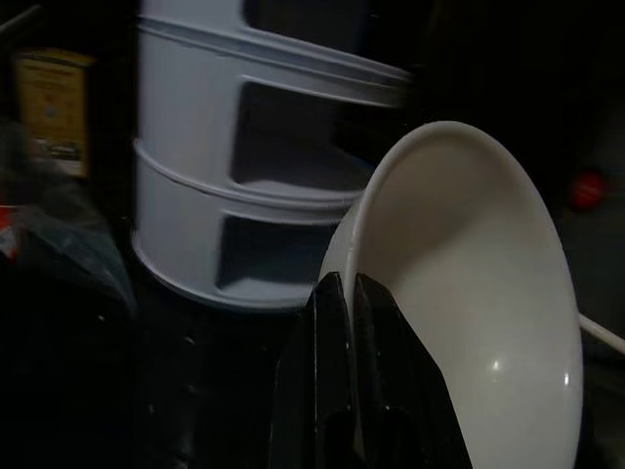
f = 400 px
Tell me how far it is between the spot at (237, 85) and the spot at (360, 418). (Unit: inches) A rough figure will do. 10 inches.
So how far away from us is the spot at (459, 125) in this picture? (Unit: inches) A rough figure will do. 5 inches.
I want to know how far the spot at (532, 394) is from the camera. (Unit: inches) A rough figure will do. 6 inches.
